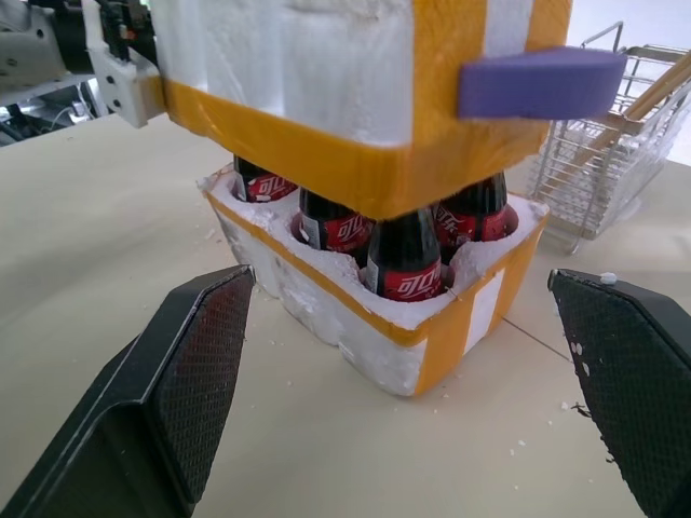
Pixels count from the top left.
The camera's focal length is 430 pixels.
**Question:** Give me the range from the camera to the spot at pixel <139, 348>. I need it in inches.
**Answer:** 2.5

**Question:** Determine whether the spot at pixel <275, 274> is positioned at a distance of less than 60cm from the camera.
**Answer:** yes

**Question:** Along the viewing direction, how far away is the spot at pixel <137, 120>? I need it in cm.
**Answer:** 27.5

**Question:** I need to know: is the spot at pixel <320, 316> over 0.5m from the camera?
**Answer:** no

